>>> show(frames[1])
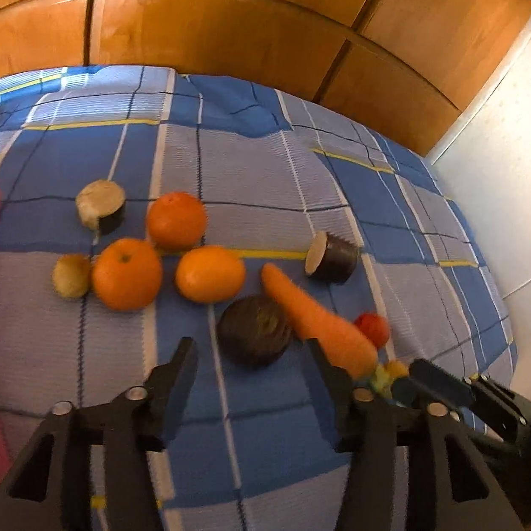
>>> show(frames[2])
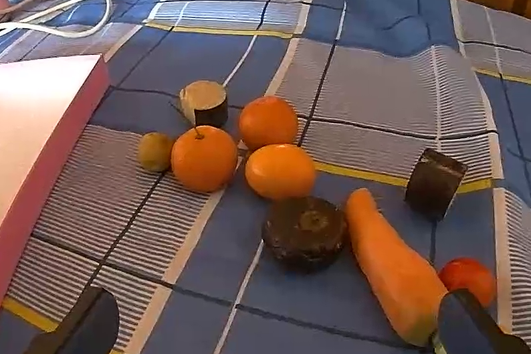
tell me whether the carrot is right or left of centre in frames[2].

Right.

